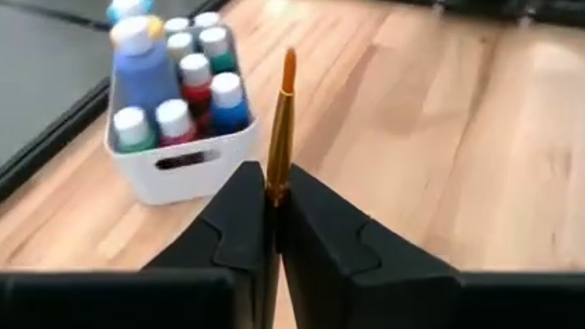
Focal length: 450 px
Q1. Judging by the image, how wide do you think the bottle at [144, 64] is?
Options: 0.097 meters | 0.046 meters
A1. 0.046 meters

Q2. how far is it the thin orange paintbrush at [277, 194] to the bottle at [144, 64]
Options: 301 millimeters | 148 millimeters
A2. 301 millimeters

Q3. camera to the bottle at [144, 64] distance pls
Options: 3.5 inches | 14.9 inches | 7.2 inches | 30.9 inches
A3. 14.9 inches

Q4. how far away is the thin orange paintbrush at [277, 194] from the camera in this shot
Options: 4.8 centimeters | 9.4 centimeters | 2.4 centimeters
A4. 9.4 centimeters

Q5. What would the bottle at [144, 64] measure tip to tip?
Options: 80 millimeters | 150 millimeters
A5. 80 millimeters

